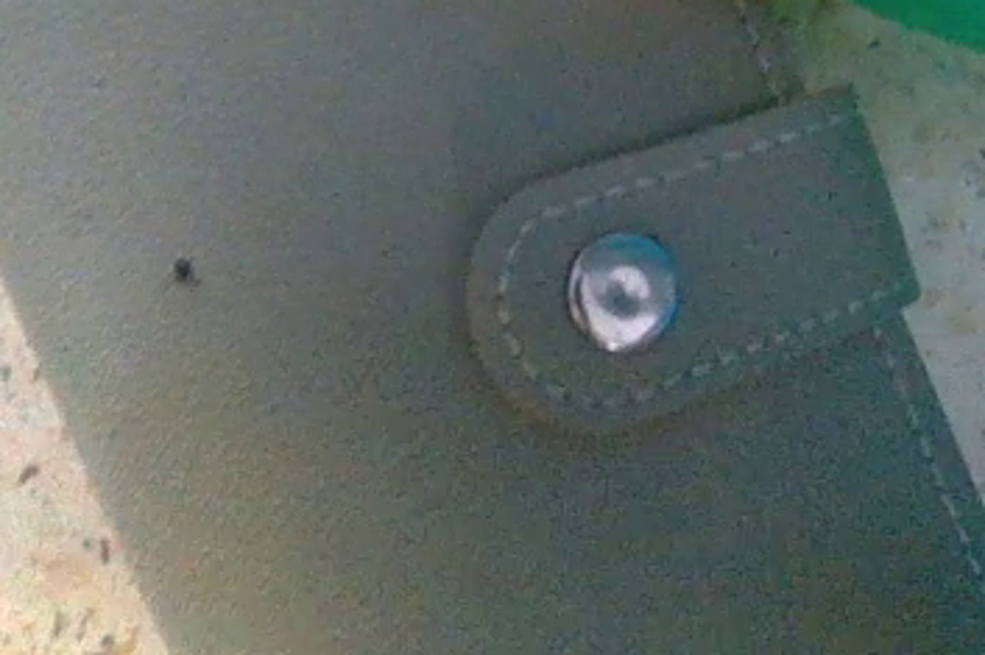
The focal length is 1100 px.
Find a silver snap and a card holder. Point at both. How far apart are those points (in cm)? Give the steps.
Silver snap: pixel (623, 294), depth ~ 9.3 cm
Card holder: pixel (408, 494), depth ~ 9.6 cm
Difference in the image plane ~ 2.6 cm
Depth difference = 9.6 - 9.3 = 0.3 cm
Total distance = sqrt(difference in the image plane**2 + depth difference**2) = sqrt(2.6**2 + 0.3**2) = 2.6 cm
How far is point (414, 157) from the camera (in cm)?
9.7
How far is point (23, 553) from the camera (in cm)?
11.3
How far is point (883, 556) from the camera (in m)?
0.098
